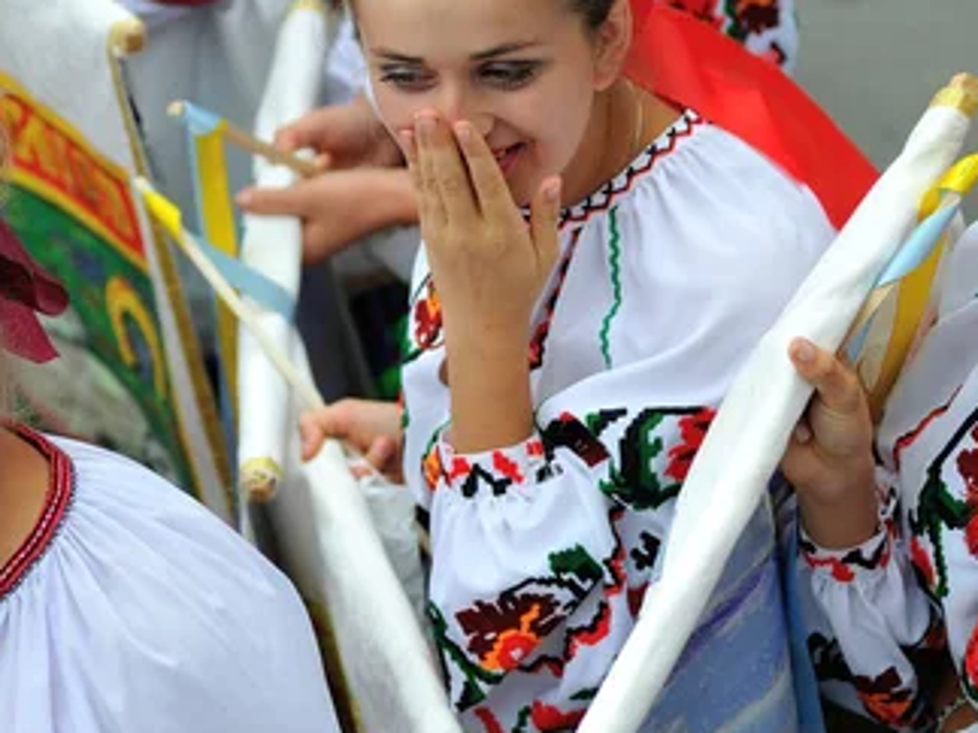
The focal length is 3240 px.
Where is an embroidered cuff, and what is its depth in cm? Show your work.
Location: (495, 467)
Edge pixels: (440, 474), (549, 464)
Apparent span = √((549 - 440)² + (474 - 464)²) = 109 px
Physical span ≈ 7.0 cm
Depth = focal length × physical span / apparent span = 3240 × 7.0 / 109 = 208.1 cm
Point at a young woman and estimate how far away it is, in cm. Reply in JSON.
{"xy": [567, 283], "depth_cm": 214.5}
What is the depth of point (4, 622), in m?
1.951
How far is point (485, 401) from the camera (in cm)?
206.4
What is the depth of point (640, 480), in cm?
206.2
